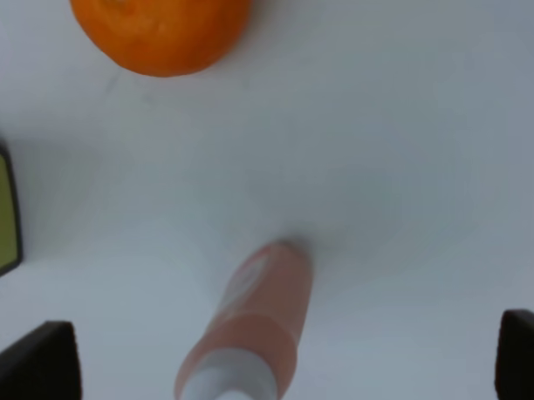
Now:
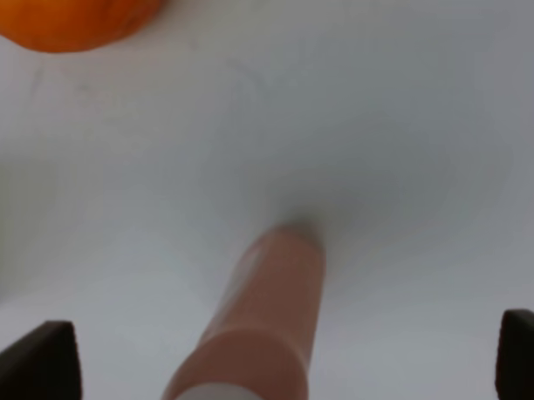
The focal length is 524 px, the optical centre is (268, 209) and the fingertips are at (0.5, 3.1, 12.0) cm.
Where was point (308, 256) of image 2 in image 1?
[300, 266]
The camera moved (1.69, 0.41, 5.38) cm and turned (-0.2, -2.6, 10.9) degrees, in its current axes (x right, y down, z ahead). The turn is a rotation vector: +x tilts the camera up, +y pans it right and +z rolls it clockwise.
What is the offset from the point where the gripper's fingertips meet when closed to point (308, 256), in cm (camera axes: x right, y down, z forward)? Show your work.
In image 1: (300, 266)
Lens distortion: small
With the camera's turn undone = (300, 266) rotated by (0.2, 2.6, -10.9) degrees = (334, 255)
Disparity in x = 334 - 308 = 26 px
Pixels from centre = 334 - 268 = 66 px
Depth = (focal length * move right - pixels from centre * move ahead) / disparity = (524 * 1.69 - 66 * 5.38) / 26 = (885.56 - 355.08) / 26 = 530.48 / 26 = 20.4 cm
Right of the camera = (x - centre x) * depth / focal length = (308 - 268) * 20.4 / 524 = 1.6 cm
Down from the camera = (y - centre y) * depth / focal length = (256 - 209) * 20.4 / 524 = 1.8 cm
Offset = (right, down, depth) - fingertips = (1.6, 1.8, 20.4) - (0.5, 3.1, 12.0) = (1.1, -1.3, 8.4) cm
Would closing now pinch that exact spot? no
